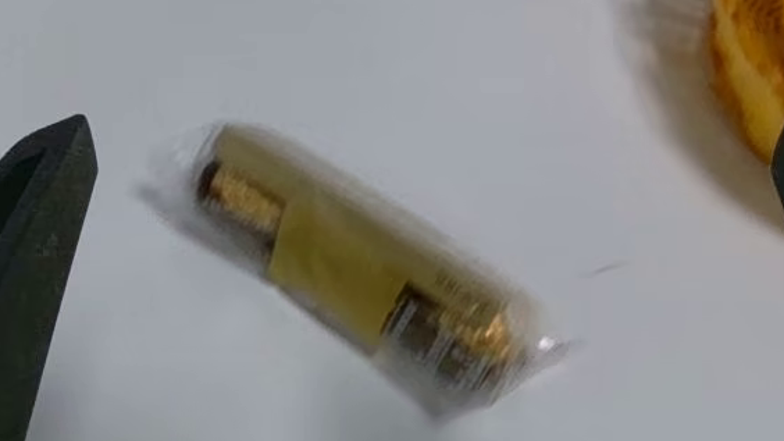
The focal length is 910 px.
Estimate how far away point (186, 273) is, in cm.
28.1
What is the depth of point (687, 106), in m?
0.359
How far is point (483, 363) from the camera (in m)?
0.241
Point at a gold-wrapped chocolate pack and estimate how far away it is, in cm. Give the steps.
Position in the image: (362, 263)
Edges: (209, 140), (515, 381)
Size in pixels = sqrt((515 - 209)^2 + (381 - 140)^2) = 390 px
True size: about 11.2 cm
Distance from the camera = focal length * true size / size in pixels = 910 * 11.2 / 390 = 26.1 cm
